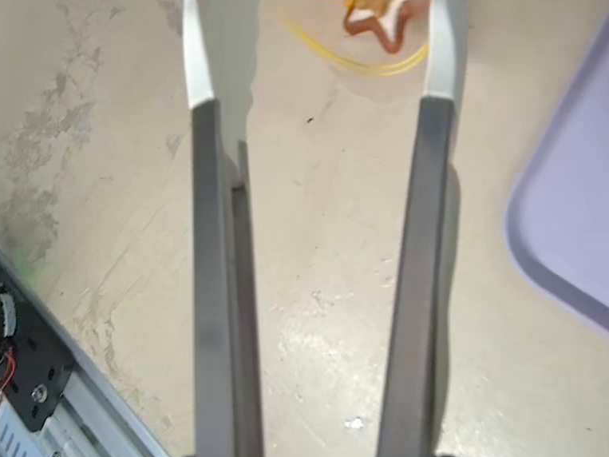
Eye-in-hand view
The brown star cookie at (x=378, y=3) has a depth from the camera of 29.7 centimetres.
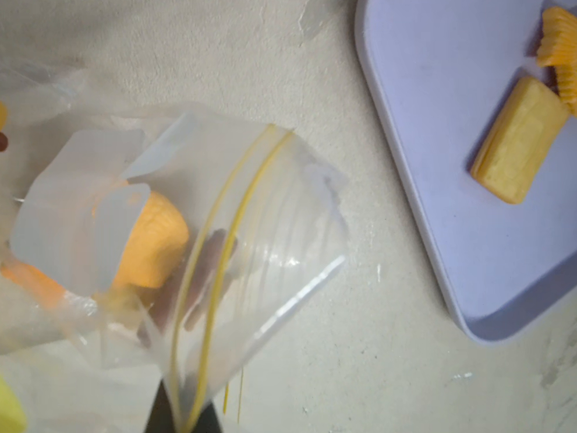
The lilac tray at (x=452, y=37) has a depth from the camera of 20.9 centimetres.
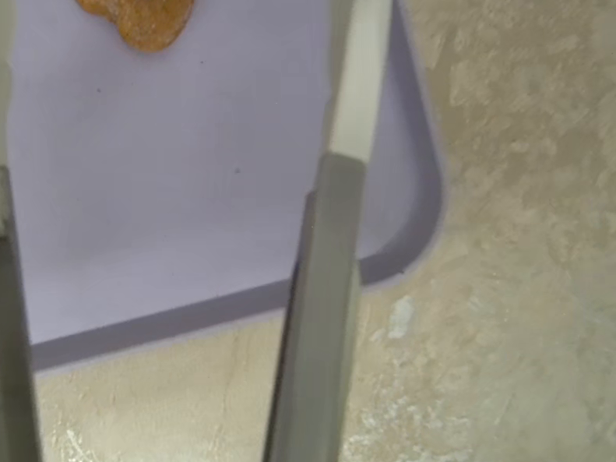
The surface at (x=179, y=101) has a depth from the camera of 20.2 centimetres.
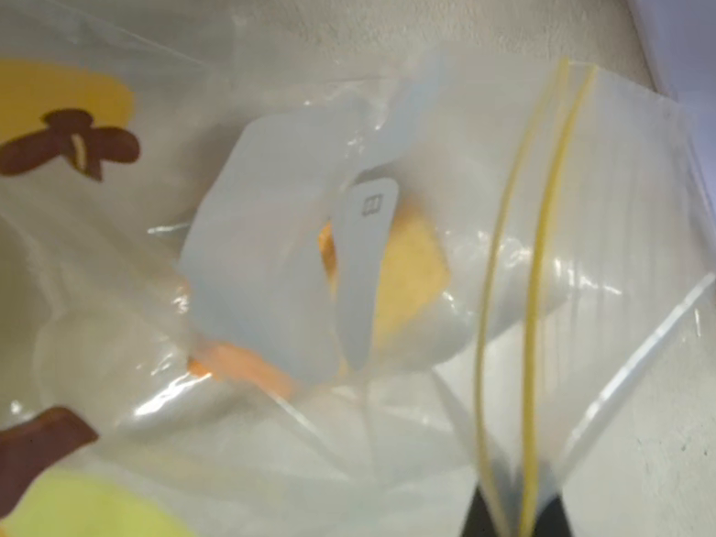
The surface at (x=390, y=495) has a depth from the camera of 20.0 centimetres.
